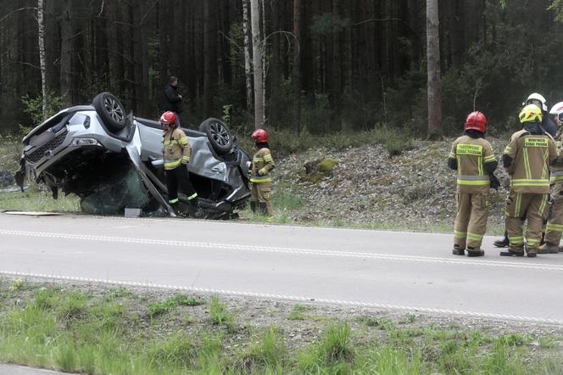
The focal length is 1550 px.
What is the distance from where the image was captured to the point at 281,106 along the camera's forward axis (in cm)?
6606

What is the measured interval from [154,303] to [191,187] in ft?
46.0

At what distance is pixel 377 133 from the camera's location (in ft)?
154

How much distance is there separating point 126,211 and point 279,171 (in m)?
17.7

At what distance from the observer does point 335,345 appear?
36.2 ft

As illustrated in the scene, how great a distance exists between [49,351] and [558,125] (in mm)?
11036

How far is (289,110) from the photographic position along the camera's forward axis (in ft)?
216

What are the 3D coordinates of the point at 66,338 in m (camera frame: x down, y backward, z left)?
(1.22, -12.52, 1.74)

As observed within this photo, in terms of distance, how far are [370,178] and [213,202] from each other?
1213cm

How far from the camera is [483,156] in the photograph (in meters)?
18.6

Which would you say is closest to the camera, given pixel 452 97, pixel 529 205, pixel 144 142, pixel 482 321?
pixel 482 321

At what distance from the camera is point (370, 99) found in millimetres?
70625

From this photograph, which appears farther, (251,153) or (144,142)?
(251,153)

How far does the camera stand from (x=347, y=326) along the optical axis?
1141 centimetres

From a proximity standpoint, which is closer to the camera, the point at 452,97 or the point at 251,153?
the point at 251,153

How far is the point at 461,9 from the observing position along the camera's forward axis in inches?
3142

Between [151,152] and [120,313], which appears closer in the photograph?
[120,313]

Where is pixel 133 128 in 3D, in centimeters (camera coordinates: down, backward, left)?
(-107, -2817, 269)

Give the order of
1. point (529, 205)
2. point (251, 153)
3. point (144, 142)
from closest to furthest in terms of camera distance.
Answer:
point (529, 205) < point (144, 142) < point (251, 153)

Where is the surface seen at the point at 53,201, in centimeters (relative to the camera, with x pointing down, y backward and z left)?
(34, -3800, 559)

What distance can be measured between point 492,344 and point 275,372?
1.57m

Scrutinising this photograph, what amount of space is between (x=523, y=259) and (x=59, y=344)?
26.9ft

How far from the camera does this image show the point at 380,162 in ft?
140
